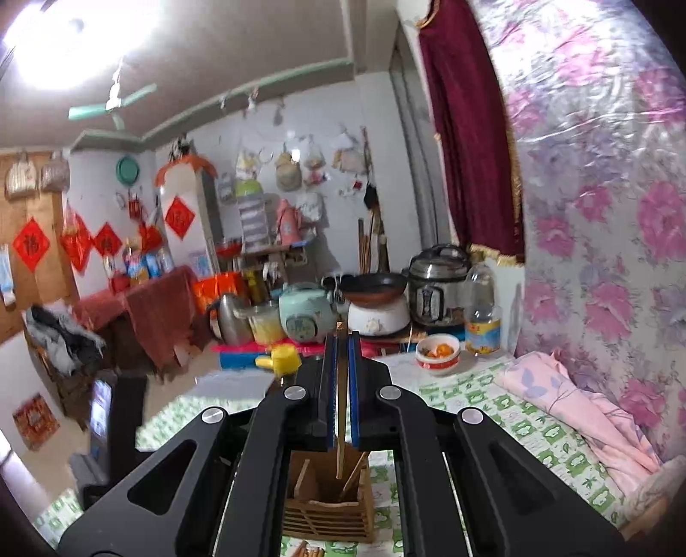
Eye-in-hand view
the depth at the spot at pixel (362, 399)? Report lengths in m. Approx. 0.08 meters.
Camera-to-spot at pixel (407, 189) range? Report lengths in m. Approx. 2.11 meters.
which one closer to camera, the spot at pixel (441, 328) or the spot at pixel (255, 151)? The spot at pixel (441, 328).
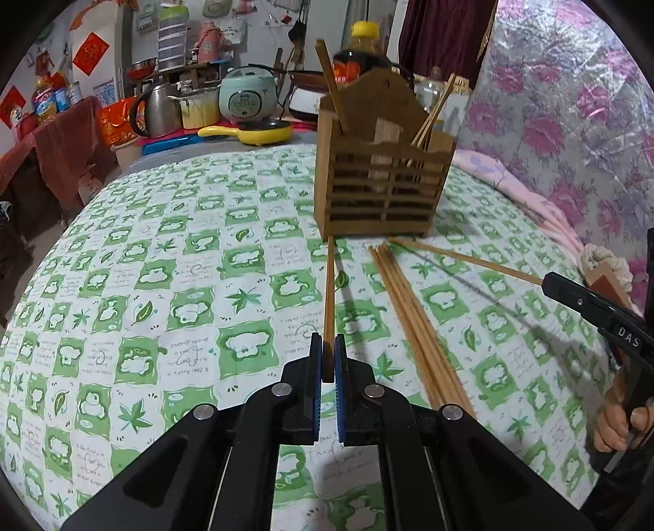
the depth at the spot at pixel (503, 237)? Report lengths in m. Approx. 0.34 meters.
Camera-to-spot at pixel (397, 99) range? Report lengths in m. Approx. 0.23 meters.
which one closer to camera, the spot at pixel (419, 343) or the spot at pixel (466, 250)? The spot at pixel (419, 343).
